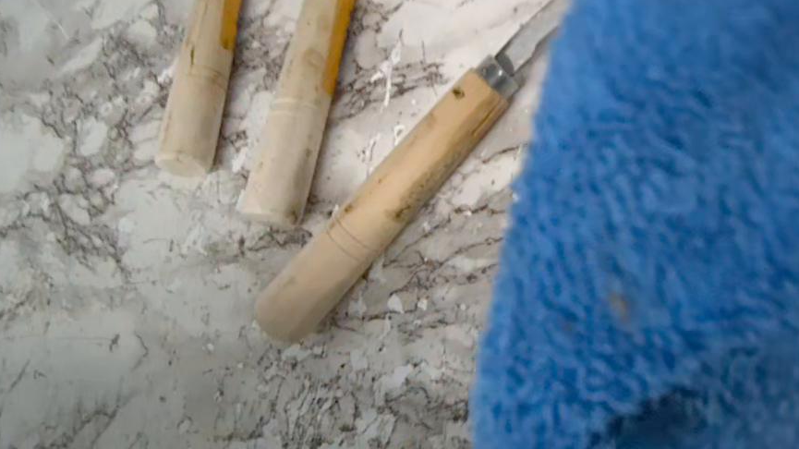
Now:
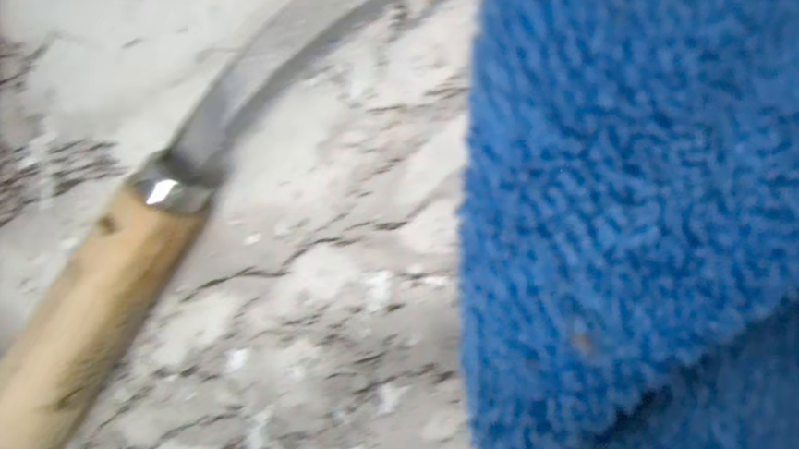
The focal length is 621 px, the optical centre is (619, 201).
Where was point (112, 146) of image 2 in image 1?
[440, 66]
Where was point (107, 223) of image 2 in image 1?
[457, 92]
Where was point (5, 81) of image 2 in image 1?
[367, 27]
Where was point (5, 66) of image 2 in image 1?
[369, 17]
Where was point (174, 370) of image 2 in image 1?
[469, 207]
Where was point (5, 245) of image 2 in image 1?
[351, 129]
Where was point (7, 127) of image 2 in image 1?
[364, 55]
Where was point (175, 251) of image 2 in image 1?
[489, 122]
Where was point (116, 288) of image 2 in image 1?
[453, 136]
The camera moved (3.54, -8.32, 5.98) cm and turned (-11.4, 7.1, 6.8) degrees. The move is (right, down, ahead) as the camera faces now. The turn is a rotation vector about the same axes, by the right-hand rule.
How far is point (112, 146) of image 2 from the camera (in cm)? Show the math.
In image 1: (440, 66)
Lens distortion: small, but non-square pixels can throw off triangulation
Estimated depth ≈ 19.5 cm
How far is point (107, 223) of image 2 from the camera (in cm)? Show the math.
In image 1: (457, 92)
Lens distortion: small
With the camera's turn undone = (457, 92) rotated by (11.4, -7.1, -6.8) degrees = (339, -22)
Disparity in y = -22 - 223 = -245 px
Pixels from centre = -22 - 201 = -223 px
Depth = (focal length × move down - pixels from centre × move ahead) / disparity = (621 × (-8.32) - (-223) × 5.98) / (-245) = (-5166.72 - (-1333.54)) / (-245) = -3833.18 / (-245) = 15.6 cm
